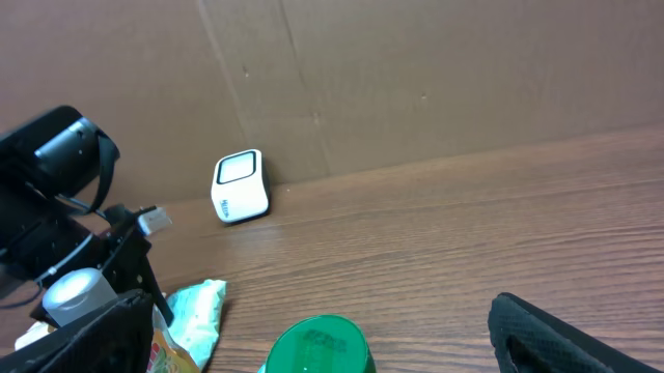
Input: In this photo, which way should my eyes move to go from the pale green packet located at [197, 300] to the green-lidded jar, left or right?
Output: right
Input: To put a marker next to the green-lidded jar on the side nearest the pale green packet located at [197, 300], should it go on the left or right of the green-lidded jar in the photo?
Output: left
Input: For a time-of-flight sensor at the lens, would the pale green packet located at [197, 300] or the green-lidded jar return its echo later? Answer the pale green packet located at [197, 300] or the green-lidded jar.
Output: the pale green packet
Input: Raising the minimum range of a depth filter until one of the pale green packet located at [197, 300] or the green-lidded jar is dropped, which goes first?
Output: the green-lidded jar
